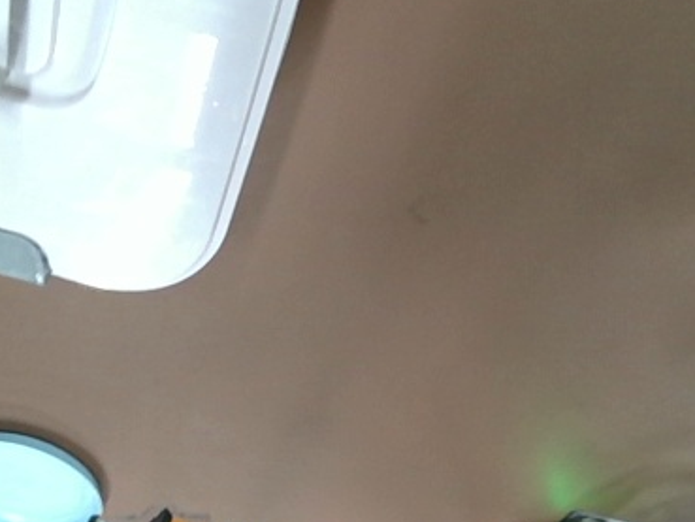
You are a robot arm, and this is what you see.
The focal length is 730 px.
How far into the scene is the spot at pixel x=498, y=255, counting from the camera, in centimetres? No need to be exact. Approximately 58 cm
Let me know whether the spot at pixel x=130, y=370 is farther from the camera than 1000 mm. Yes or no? No
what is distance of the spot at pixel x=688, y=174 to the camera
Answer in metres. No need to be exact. Approximately 0.53 m
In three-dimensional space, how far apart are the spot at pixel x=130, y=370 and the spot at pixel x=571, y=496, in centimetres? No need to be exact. Approximately 47 cm
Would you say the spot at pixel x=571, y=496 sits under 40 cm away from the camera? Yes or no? No
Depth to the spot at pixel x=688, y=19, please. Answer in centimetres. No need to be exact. Approximately 47 cm
